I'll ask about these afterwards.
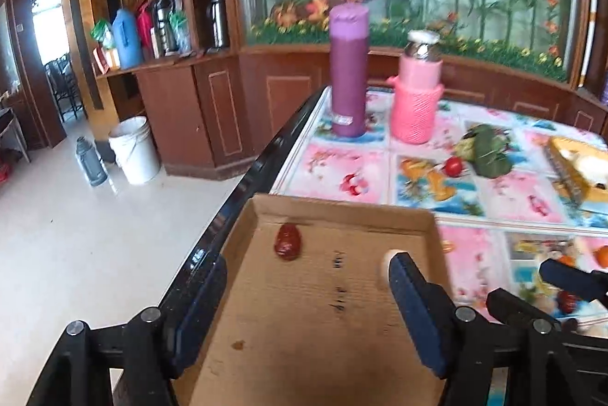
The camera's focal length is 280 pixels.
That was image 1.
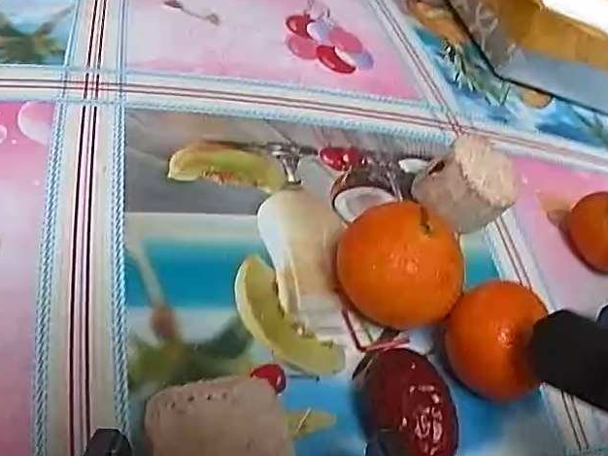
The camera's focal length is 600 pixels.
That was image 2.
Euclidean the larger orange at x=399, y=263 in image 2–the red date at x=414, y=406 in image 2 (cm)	3.7
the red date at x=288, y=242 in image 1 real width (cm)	2.9
